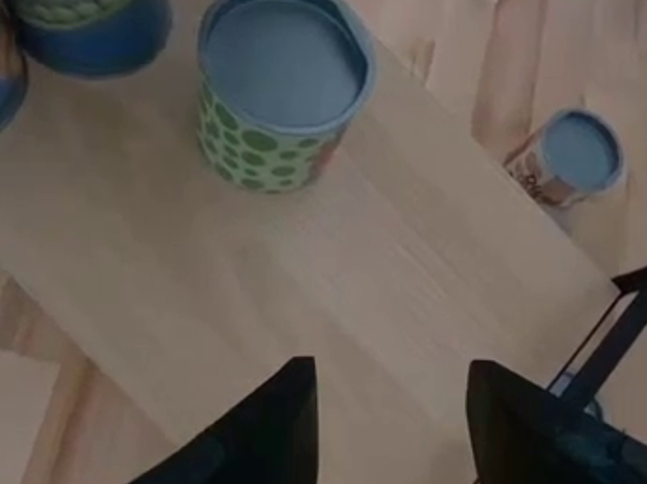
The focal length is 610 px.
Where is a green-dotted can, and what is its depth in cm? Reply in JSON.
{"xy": [280, 85], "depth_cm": 21.9}
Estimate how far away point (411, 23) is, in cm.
48.2
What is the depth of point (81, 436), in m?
0.353
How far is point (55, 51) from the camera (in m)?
0.236
